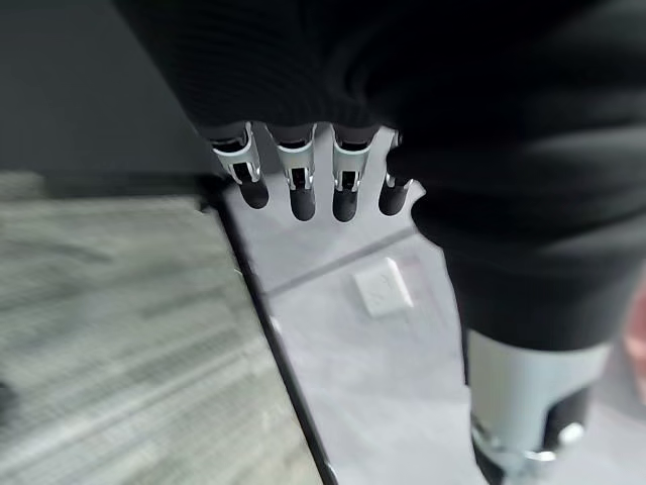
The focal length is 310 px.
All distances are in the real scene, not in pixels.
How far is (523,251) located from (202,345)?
26.62 inches

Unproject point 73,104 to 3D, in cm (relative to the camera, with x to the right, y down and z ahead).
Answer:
(-21.4, -12.8, 26.4)

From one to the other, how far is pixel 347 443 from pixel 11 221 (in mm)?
710

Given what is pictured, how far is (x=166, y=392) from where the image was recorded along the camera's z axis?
0.57 m

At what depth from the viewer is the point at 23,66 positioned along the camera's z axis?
21.9 cm

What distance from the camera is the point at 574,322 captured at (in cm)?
6.9

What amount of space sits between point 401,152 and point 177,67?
5.5 centimetres

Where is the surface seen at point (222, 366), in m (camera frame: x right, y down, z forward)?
(-0.226, 0.222, 0.658)

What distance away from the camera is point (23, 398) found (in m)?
0.44

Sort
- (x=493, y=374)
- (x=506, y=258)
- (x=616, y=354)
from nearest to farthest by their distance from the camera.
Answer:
(x=506, y=258) < (x=493, y=374) < (x=616, y=354)

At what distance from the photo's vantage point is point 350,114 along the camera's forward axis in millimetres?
83

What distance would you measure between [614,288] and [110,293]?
2.194 feet

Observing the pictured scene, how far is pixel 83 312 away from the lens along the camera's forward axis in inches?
20.58

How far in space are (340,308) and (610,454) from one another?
1.377 ft

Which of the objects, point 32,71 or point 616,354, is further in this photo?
point 616,354

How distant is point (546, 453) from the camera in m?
0.09

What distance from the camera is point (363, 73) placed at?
0.198 feet

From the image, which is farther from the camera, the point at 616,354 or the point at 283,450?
the point at 283,450

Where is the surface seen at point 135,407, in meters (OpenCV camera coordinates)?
(-0.327, 0.249, 0.532)

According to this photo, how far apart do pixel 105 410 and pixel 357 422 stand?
440 mm

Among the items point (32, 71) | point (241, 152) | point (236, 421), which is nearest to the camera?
point (241, 152)

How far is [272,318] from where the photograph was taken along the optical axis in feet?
2.43

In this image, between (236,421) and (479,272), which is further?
(236,421)
